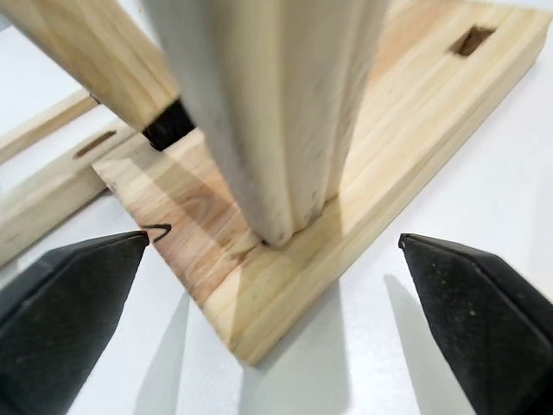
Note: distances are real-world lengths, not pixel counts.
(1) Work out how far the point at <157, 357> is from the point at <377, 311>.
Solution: 10.1 centimeters
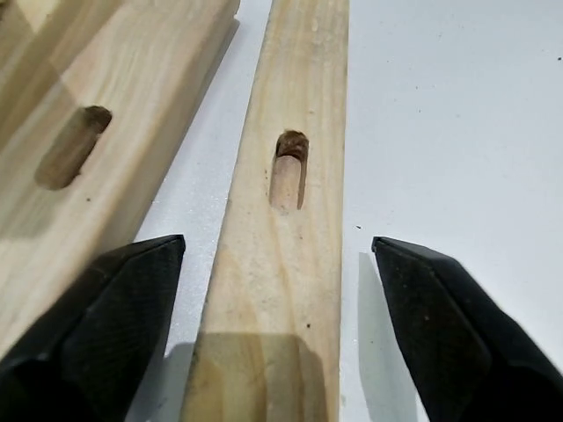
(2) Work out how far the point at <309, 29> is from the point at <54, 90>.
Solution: 11.3 centimeters
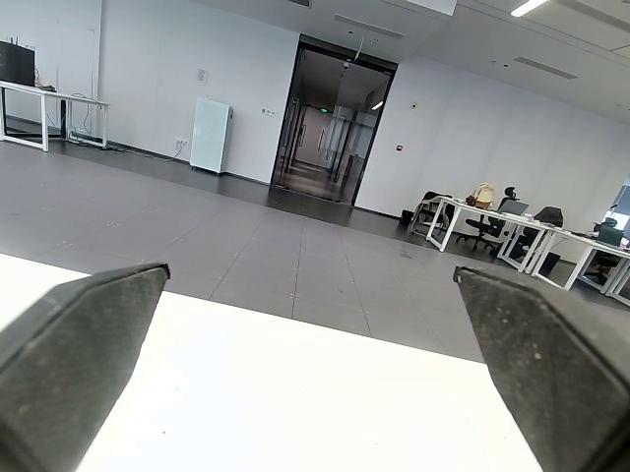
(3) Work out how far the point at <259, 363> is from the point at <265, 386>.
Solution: 2.9 centimeters
